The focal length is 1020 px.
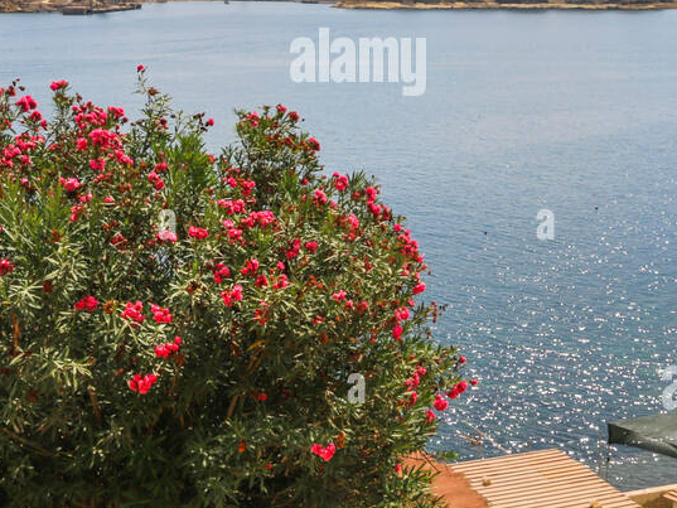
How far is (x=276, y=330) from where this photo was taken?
6782 mm

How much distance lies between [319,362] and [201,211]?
1.71 m

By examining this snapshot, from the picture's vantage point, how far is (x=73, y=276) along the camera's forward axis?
22.1ft

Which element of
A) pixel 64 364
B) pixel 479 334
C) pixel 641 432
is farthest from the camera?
pixel 479 334

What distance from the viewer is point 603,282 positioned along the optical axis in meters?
35.0

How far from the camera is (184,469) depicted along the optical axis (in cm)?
695

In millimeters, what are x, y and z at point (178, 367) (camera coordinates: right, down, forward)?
(-1014, 706, 6669)

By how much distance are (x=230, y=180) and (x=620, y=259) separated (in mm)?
30810

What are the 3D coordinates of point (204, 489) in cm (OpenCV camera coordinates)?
(-81, 142, 652)

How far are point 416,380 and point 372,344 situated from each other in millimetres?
417

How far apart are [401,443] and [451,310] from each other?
24.6m

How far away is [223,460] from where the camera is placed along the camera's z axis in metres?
6.65

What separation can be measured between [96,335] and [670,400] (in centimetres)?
2241

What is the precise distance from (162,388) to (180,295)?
598mm

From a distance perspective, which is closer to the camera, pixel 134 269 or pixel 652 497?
pixel 134 269

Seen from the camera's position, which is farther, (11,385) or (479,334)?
(479,334)

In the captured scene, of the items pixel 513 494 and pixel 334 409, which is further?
pixel 513 494

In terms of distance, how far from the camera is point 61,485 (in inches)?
271

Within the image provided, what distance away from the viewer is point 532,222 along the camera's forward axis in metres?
42.2

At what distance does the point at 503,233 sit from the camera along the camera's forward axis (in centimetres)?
4046

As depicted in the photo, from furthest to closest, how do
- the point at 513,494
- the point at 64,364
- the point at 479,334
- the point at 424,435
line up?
the point at 479,334 → the point at 513,494 → the point at 424,435 → the point at 64,364

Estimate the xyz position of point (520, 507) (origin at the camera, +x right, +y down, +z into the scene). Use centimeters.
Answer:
(293, 403, 1710)

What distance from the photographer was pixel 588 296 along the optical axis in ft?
110
